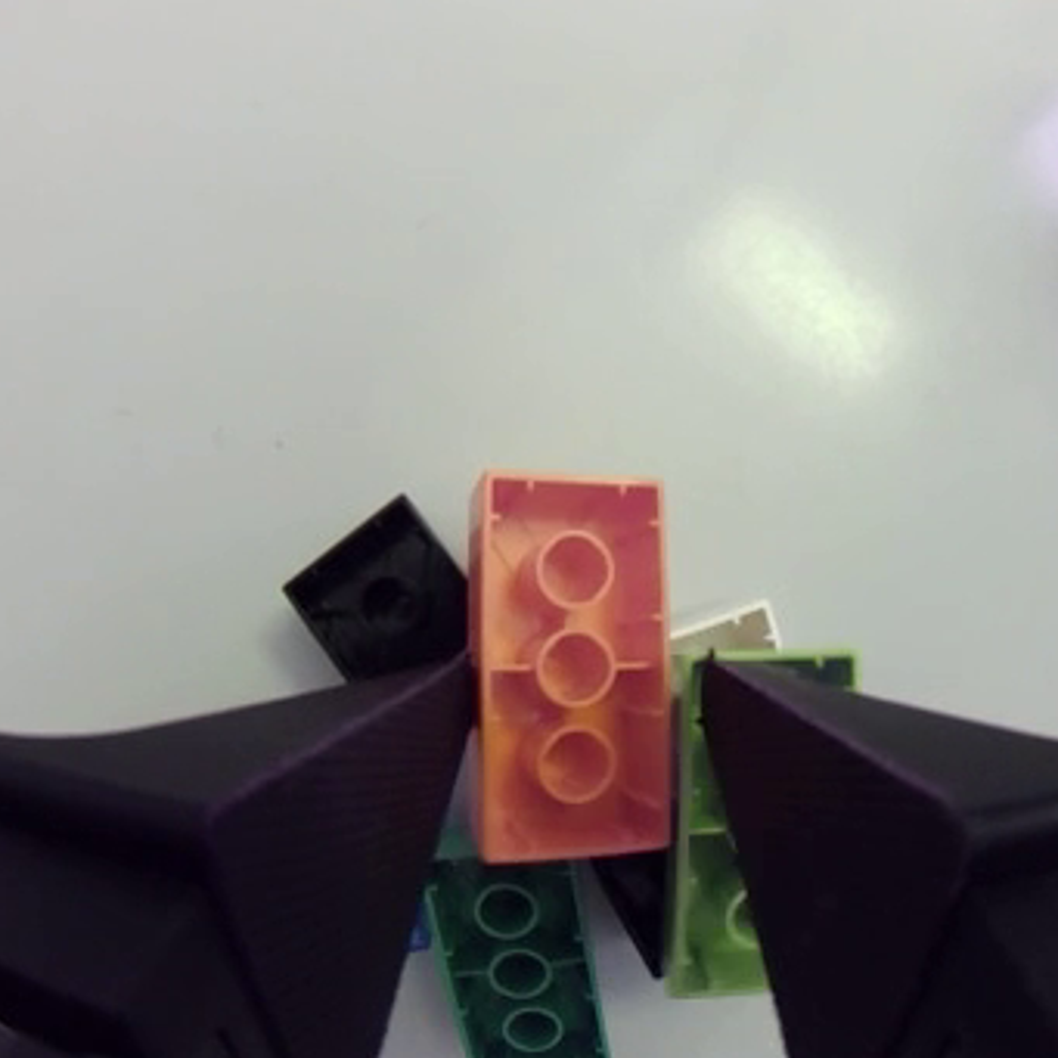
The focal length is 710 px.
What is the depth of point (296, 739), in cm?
7.4
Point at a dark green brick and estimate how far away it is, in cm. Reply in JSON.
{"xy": [525, 963], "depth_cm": 12.6}
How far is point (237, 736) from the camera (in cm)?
7.4
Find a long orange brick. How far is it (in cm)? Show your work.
Position in the image: (569, 699)
Edges: (477, 669), (669, 663)
Size in the image = √((669 - 477)² + (669 - 663)²) = 192 px
Actual size ≈ 3.7 cm
Depth = focal length · actual size / size in the image = 710 · 3.7 / 192 = 13.7 cm
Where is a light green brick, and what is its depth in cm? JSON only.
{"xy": [730, 888], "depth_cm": 11.3}
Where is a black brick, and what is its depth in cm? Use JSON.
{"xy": [373, 584], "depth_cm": 13.2}
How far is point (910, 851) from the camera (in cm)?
6.1
